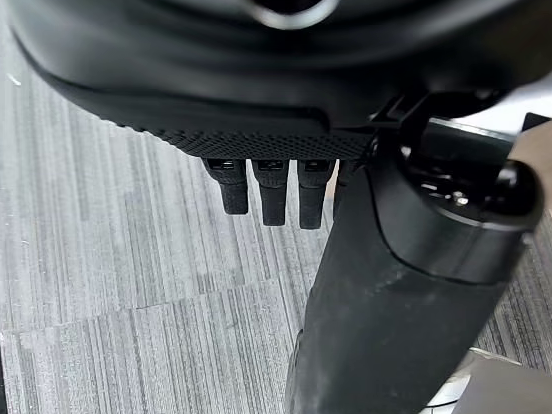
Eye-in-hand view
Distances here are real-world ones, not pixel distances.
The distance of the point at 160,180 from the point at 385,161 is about 26.8 in.
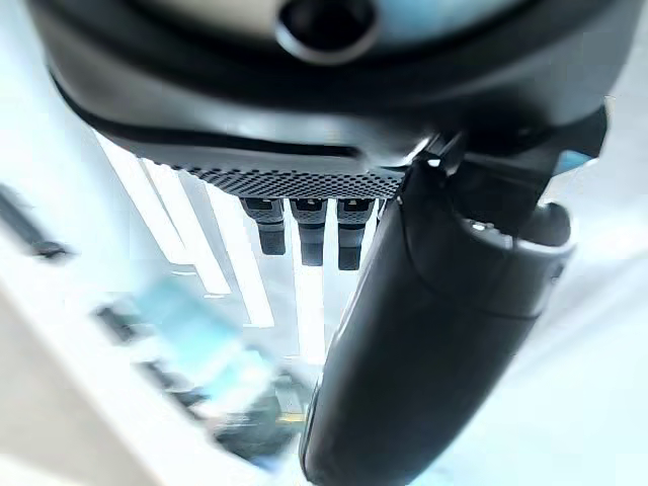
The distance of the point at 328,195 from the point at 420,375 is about 2.3 in.
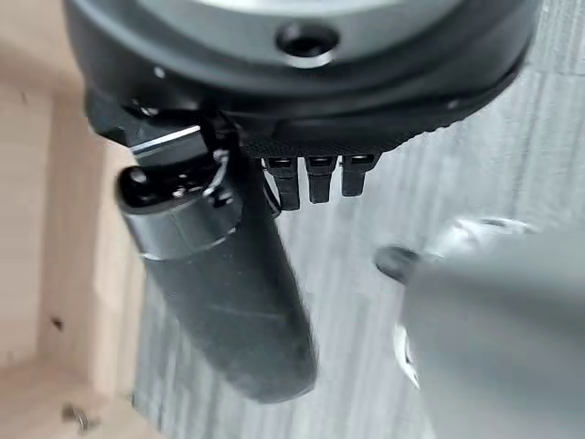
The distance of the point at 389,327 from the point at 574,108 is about 19.5 in.
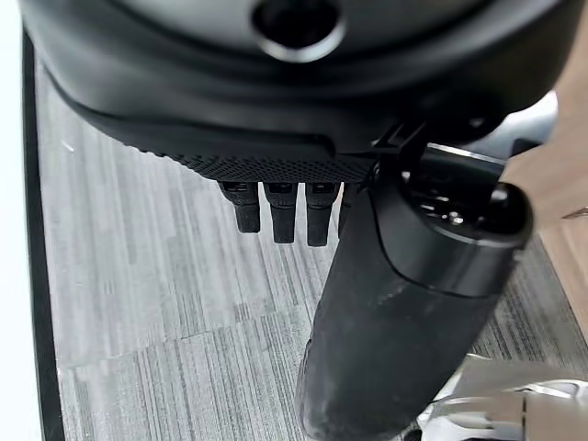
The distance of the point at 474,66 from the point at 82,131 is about 41.7 in.
